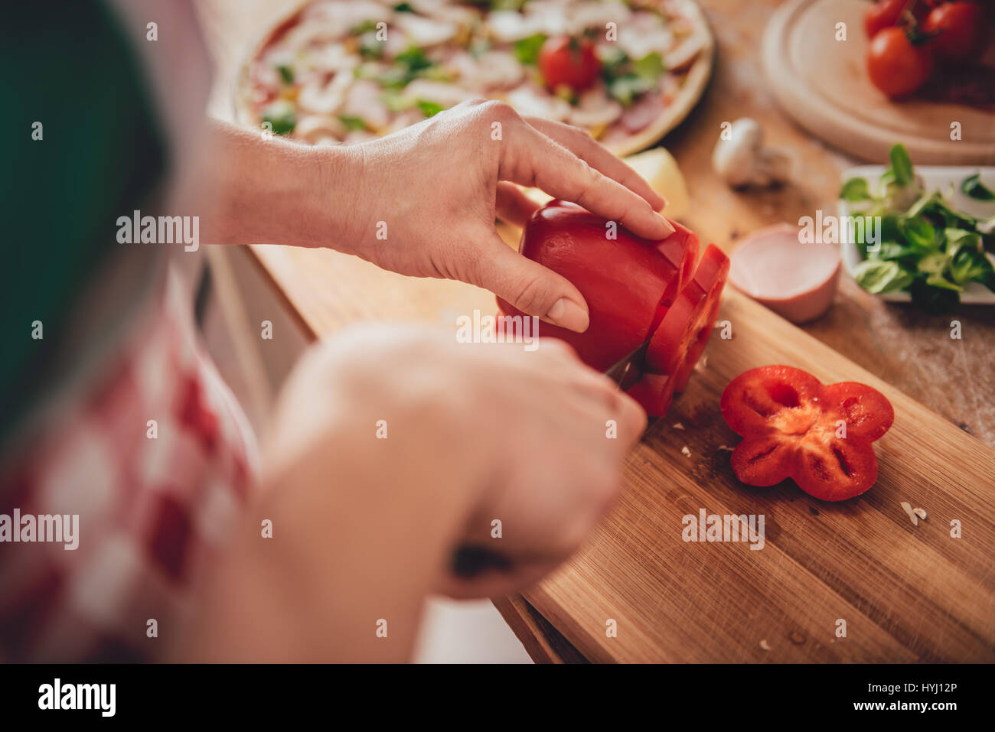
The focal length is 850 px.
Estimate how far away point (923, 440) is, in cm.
35.7
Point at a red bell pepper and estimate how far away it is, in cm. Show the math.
Location: (631, 294)
Endpoints: (536, 213), (699, 354)
Span in the image = √((699 − 536)² + (354 − 213)²) = 216 px
True span ≈ 8.8 cm
Depth = focal length × true span ÷ span in the image = 850 × 8.8 ÷ 216 = 34.6 cm
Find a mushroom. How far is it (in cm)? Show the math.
Location: (748, 157)
Endpoints: (719, 140), (787, 178)
Span in the image = √((787 − 719)² + (178 − 140)²) = 78 px
True span ≈ 4.2 cm
Depth = focal length × true span ÷ span in the image = 850 × 4.2 ÷ 78 = 45.8 cm
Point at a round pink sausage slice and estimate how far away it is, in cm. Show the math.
Location: (786, 271)
Endpoints: (733, 251), (835, 292)
Span in the image = √((835 − 733)² + (292 − 251)²) = 110 px
True span ≈ 5.3 cm
Depth = focal length × true span ÷ span in the image = 850 × 5.3 ÷ 110 = 41.0 cm
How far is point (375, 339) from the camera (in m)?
0.215
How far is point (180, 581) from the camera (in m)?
0.322
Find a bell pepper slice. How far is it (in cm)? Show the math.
Location: (806, 431)
Endpoints: (720, 406), (872, 450)
Span in the image = √((872 − 720)² + (450 − 406)²) = 158 px
True span ≈ 6.5 cm
Depth = focal length × true span ÷ span in the image = 850 × 6.5 ÷ 158 = 35.0 cm
